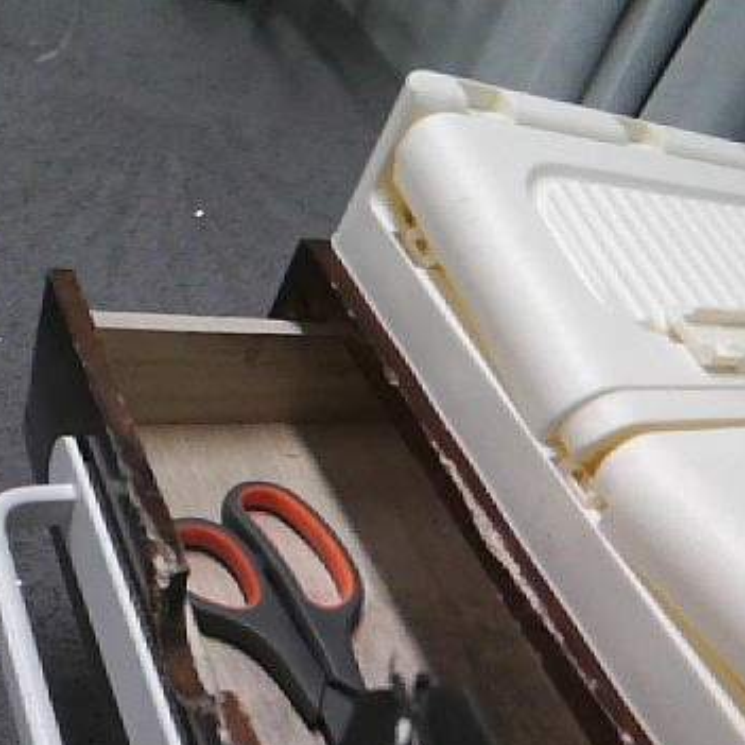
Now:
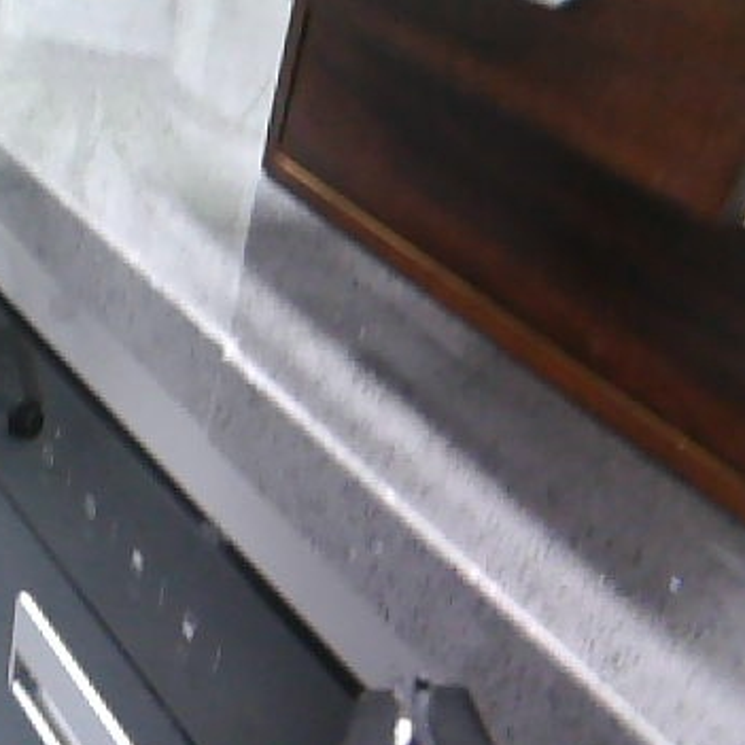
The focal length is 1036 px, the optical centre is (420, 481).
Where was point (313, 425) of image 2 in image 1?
out of view
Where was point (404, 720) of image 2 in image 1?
on the gripper
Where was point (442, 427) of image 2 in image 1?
out of view
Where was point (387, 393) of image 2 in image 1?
out of view
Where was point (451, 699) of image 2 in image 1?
on the gripper
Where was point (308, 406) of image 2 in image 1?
out of view
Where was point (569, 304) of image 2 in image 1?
out of view
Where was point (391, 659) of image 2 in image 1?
out of view
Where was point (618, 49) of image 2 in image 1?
out of view
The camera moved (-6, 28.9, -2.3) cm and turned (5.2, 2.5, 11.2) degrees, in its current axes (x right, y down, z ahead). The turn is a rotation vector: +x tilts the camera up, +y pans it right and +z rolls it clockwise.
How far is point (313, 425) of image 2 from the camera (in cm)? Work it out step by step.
In image 1: out of view, so can't triangulate
Estimated depth ≈ 33.6 cm
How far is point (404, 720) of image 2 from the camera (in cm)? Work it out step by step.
In image 1: it moves with the camera, so can't triangulate
Estimated depth ≈ 10.2 cm
